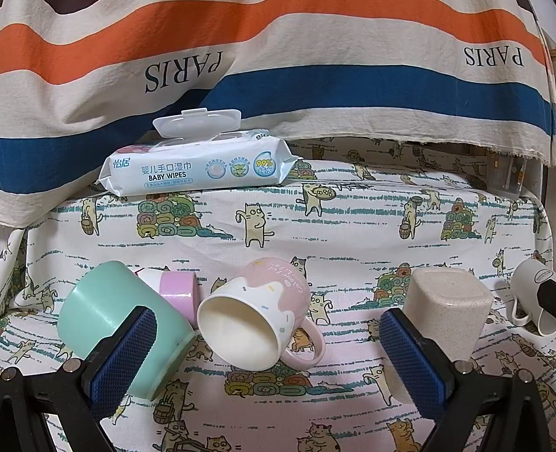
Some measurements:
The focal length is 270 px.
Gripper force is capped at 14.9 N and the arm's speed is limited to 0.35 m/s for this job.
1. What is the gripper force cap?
14.9 N
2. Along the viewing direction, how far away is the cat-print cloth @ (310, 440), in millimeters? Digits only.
146
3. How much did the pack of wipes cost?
The photo doesn't show what the wipes cost.
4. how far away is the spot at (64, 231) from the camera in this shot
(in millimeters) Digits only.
259
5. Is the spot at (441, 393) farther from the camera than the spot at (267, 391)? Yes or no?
no
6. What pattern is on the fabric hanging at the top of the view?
Orange and blue stripes
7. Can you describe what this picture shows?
A robot gripper with dark blue pads is over a printed cloth holding several cups, some of them lying on their sides, and a pack of baby wipes, with a striped fabric hanging behind.
